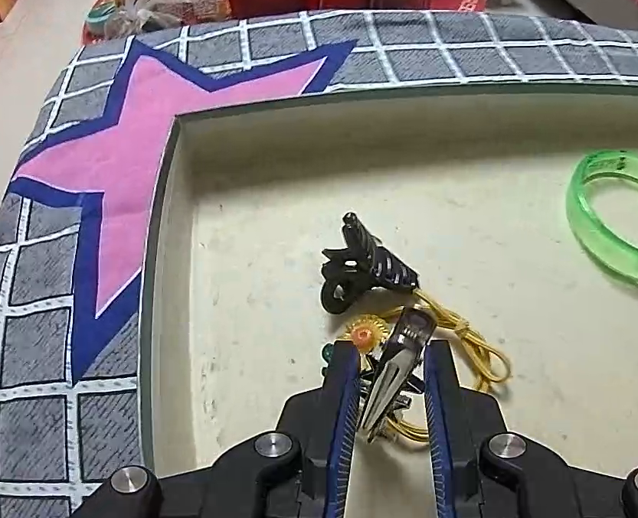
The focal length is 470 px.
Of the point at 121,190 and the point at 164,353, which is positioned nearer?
the point at 164,353

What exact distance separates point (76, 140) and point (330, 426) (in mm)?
231

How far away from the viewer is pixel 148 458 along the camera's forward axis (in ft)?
0.382

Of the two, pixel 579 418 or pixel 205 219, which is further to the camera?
pixel 205 219

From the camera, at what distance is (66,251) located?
0.198 m

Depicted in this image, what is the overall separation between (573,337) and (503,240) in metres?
0.051

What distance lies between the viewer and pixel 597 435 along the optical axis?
0.137m

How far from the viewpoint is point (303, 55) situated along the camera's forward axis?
279mm

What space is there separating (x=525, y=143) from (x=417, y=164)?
5.8 centimetres

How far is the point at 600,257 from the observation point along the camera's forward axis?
17.4cm

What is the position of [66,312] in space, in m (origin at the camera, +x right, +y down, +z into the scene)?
(-0.108, 0.023, 0.180)

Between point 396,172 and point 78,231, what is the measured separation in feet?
0.501

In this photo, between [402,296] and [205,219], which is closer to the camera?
[402,296]

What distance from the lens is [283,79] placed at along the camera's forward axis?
0.268 meters

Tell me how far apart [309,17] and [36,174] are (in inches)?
8.08

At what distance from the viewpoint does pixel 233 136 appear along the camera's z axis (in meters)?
0.199

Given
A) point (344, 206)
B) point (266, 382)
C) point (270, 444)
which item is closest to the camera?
point (270, 444)

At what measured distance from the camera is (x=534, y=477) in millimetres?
67

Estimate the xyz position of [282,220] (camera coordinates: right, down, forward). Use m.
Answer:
(-0.016, -0.016, 0.200)

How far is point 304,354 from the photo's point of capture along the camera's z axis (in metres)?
0.166

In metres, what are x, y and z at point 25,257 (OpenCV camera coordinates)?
(-0.144, 0.001, 0.198)

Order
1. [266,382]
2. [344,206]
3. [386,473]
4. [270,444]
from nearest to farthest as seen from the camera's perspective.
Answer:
[270,444], [386,473], [266,382], [344,206]

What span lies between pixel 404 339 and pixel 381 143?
0.363 feet
